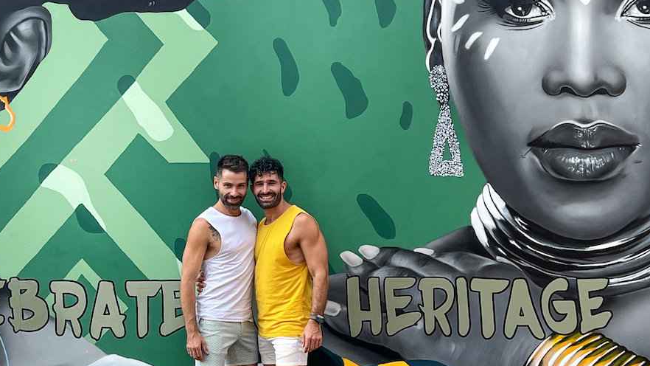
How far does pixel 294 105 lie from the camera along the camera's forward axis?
5034 mm

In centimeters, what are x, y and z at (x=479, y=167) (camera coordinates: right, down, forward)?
(93, -9, 514)

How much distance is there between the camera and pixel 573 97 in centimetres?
510

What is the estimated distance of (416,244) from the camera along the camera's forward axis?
5092 millimetres

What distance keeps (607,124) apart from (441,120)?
0.99m

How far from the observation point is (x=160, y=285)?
194 inches

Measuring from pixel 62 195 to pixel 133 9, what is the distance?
1.19m

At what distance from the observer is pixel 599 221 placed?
517 centimetres

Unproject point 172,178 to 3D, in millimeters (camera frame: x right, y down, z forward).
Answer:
(-916, -24, 4952)

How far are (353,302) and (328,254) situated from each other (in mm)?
345

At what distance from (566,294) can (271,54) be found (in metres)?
2.29

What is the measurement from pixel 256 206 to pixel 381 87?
3.42 ft

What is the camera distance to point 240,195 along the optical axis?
4.64 m

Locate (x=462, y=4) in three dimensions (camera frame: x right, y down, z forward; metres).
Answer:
(0.83, -1.08, 5.13)

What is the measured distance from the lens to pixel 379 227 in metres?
5.07

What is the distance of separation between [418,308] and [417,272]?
0.70 ft

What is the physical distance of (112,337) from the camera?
4.92 metres

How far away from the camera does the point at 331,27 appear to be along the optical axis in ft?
16.6
